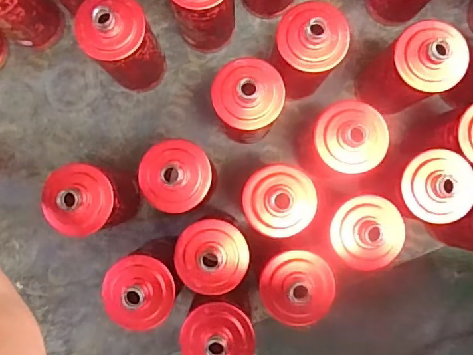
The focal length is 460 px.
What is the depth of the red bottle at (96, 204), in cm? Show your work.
Opposite edges: (40, 199), (139, 199)
True size ≈ 13.1 cm
Size in the image = 139 − 40 = 99 px
Distance from the camera = focal length × true size ÷ size in the image = 460 × 13.1 ÷ 99 = 60.9 cm
